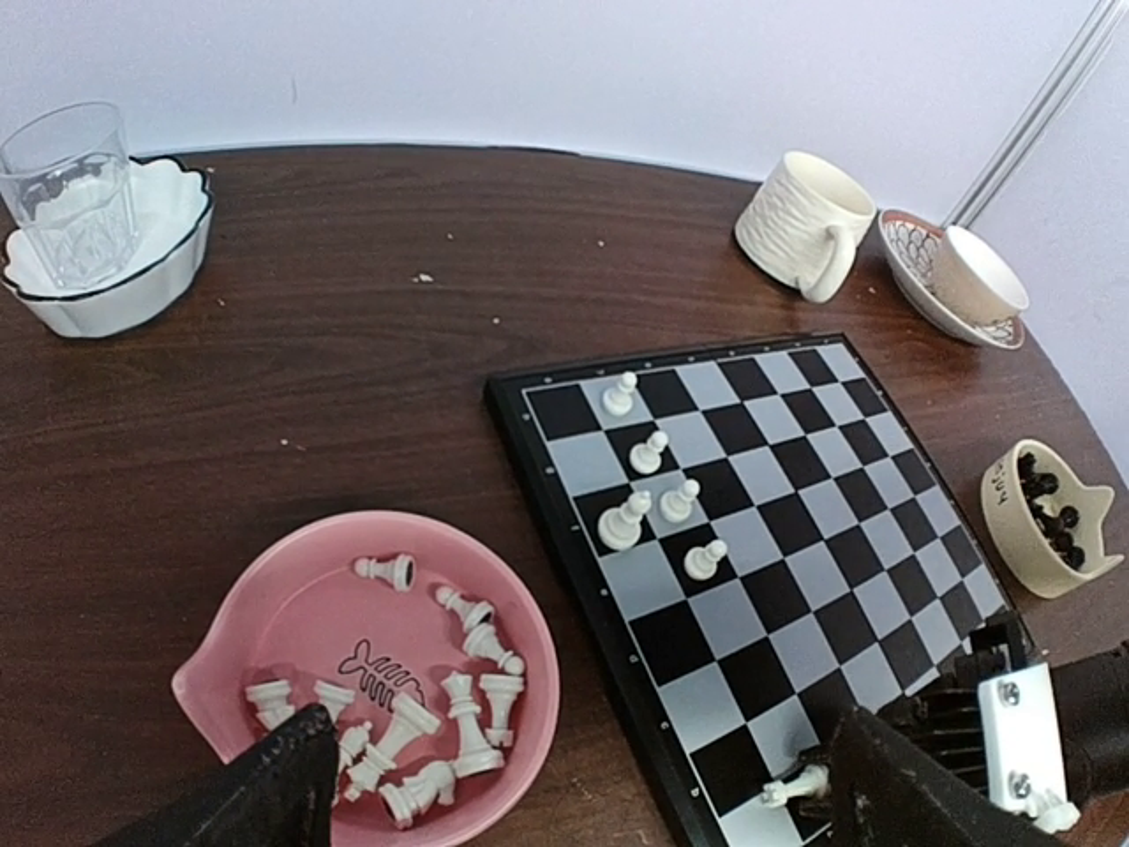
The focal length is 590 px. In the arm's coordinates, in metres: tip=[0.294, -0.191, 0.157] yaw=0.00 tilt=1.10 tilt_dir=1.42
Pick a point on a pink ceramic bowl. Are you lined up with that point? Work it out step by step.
Pink ceramic bowl: pixel (300, 618)
Where the gripper would land if it went straight down: (492, 784)
Gap right in the image ≈ -0.081 m
Gap up in the image ≈ 0.057 m
Image right, in the arm's axes = (cos(yaw), sin(yaw)) = (cos(0.00), sin(0.00)) = (1.000, 0.000)
Image up, in the arm's axes = (-sin(yaw), cos(yaw)) = (0.000, 1.000)
Move = gap right × image right + gap up × image up = -0.081 × (1.000, 0.000) + 0.057 × (0.000, 1.000) = (-0.081, 0.057) m
Target = tip + move = (0.294, -0.191) + (-0.081, 0.057) = (0.213, -0.134) m
Length of the move = √((-0.081)² + 0.057²) = 0.099 m
Lined up (within 0.02 m)? 0.099 ≥ 0.02, so no
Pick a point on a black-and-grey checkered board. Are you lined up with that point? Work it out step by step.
Black-and-grey checkered board: pixel (852, 583)
Where the gripper would land if it went straight down: (492, 784)
Gap right in the image ≈ 0.188 m
Gap up in the image ≈ 0.102 m
Image right, in the arm's axes = (cos(yaw), sin(yaw)) = (cos(0.00), sin(0.00)) = (1.000, 0.000)
Image up, in the arm's axes = (-sin(yaw), cos(yaw)) = (0.000, 1.000)
Move = gap right × image right + gap up × image up = 0.188 × (1.000, 0.000) + 0.102 × (0.000, 1.000) = (0.188, 0.102) m
Target = tip + move = (0.294, -0.191) + (0.188, 0.102) = (0.482, -0.089) m
Length of the move = √(0.188² + 0.102²) = 0.214 m
Lined up (within 0.02 m)? 0.214 ≥ 0.02, so no
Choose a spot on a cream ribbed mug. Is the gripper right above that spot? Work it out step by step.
Cream ribbed mug: pixel (801, 228)
Where the gripper would land if it went straight down: (492, 784)
Gap right in the image ≈ 0.199 m
Gap up in the image ≈ 0.375 m
Image right, in the arm's axes = (cos(yaw), sin(yaw)) = (cos(0.00), sin(0.00)) = (1.000, 0.000)
Image up, in the arm's axes = (-sin(yaw), cos(yaw)) = (0.000, 1.000)
Move = gap right × image right + gap up × image up = 0.199 × (1.000, 0.000) + 0.375 × (0.000, 1.000) = (0.199, 0.375) m
Target = tip + move = (0.294, -0.191) + (0.199, 0.375) = (0.493, 0.184) m
Length of the move = √(0.199² + 0.375²) = 0.425 m
Lined up (within 0.02 m)? 0.425 ≥ 0.02, so no
